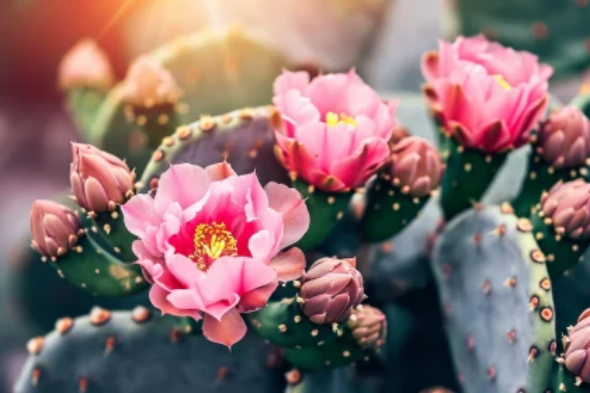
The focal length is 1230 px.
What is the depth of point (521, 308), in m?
0.527
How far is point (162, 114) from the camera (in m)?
0.618
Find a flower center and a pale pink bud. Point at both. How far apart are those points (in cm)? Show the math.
Flower center: pixel (212, 244), depth ≈ 46.7 cm
Pale pink bud: pixel (330, 291), depth ≈ 46.6 cm
Offset across the image ≈ 4.8 cm
Depth offset = 46.7 - 46.6 = 0.1 cm
Distance = √(offset across the image² + depth offset²) = √(4.8² + 0.1²) = 4.8 cm
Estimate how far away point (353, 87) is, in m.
0.517
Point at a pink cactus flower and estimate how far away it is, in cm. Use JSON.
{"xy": [217, 244], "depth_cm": 46.7}
